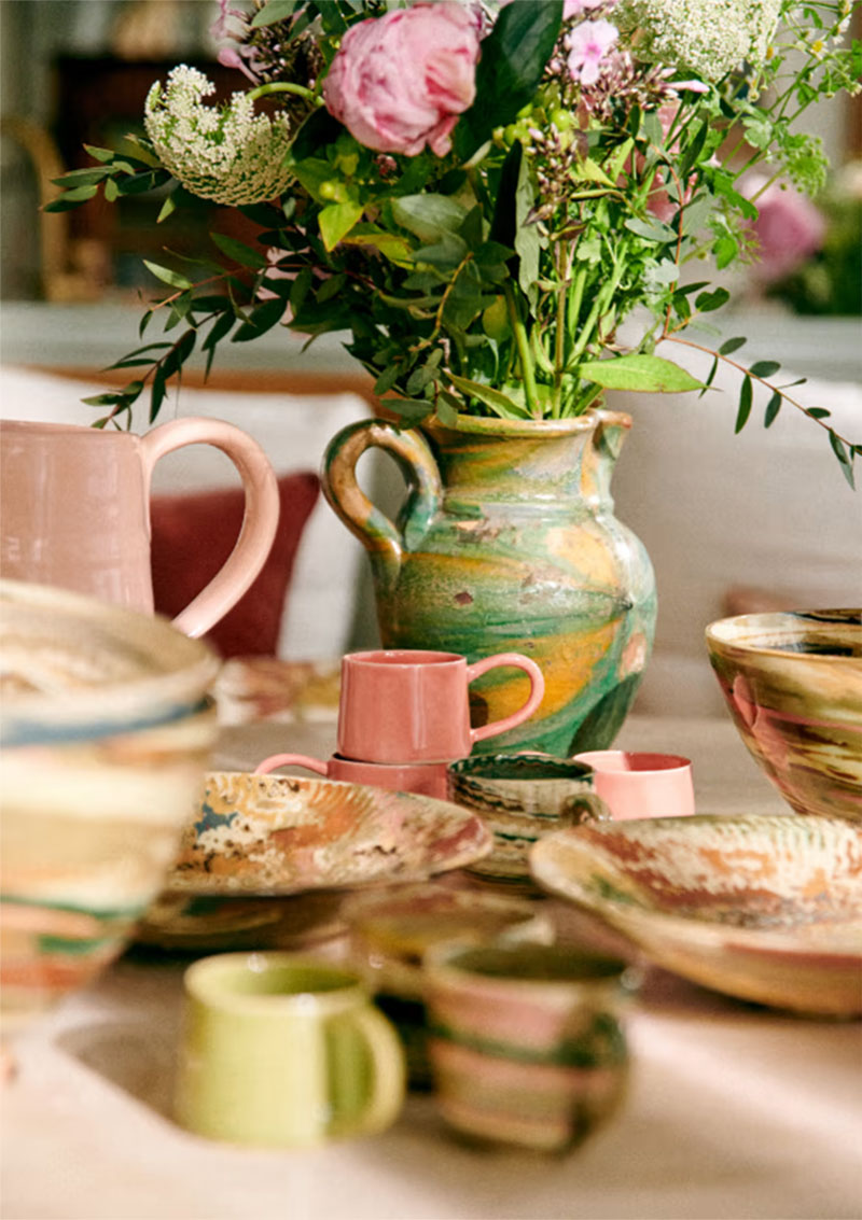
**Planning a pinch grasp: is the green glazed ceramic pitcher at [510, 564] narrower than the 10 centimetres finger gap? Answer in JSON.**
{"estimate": false}

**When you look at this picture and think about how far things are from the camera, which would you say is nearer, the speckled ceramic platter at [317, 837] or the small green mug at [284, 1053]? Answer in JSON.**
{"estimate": "small green mug"}

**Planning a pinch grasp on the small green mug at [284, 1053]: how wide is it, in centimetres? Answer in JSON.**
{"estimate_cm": 10.1}

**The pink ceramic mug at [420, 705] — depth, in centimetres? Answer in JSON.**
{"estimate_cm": 141.6}

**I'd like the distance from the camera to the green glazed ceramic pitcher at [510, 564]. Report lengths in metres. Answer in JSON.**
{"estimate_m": 1.576}

